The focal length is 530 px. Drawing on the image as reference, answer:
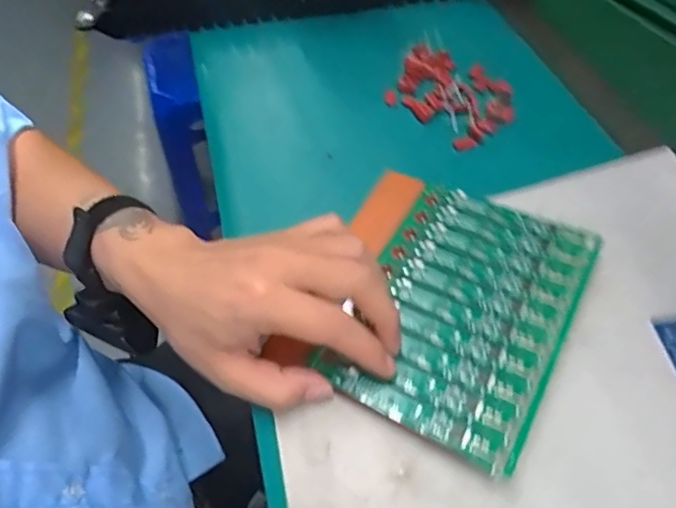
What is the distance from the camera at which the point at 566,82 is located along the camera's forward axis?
459mm

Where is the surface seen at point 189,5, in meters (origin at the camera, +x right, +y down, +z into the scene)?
(-0.153, -0.254, 0.539)

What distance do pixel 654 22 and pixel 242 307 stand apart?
0.476 meters

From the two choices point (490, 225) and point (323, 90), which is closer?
point (490, 225)

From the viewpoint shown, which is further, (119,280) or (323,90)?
(323,90)

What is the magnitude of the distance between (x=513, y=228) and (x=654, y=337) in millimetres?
102

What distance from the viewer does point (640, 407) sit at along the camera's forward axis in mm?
289

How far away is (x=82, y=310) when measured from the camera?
364mm

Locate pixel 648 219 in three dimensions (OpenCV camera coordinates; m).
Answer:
(0.206, -0.023, 0.350)

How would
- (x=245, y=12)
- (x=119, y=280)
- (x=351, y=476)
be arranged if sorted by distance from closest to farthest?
(x=351, y=476) < (x=119, y=280) < (x=245, y=12)

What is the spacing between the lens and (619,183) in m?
0.367

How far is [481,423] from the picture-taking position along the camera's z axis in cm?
27.0

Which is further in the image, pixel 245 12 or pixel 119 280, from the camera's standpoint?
pixel 245 12

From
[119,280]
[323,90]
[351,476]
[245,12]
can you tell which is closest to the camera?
[351,476]

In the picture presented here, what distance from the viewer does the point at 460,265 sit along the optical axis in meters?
0.331

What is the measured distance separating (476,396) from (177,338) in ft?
0.544

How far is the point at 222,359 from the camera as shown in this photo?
11.08 inches

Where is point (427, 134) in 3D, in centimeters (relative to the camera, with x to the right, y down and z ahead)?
(7.2, -9.6, 42.2)

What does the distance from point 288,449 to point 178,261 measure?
0.121 m

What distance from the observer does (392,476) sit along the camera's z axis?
0.272m

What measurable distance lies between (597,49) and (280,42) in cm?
34.6

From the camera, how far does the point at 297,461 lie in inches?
10.92

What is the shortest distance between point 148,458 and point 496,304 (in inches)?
11.36
